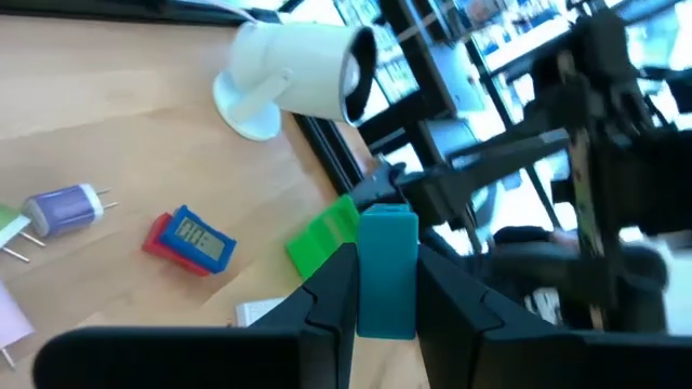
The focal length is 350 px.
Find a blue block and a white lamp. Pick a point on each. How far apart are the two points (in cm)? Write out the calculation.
Blue block: pixel (387, 226), depth ≈ 9.5 cm
White lamp: pixel (301, 64), depth ≈ 36.7 cm
Difference in the image plane ≈ 16.0 cm
Depth difference = 36.7 − 9.5 = 27.2 cm
Distance = √(difference in the image plane² + depth difference²) = √(16.0² + 27.2²) = 31.6 cm
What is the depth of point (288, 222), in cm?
45.7
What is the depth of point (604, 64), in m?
0.188
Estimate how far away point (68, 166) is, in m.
0.279
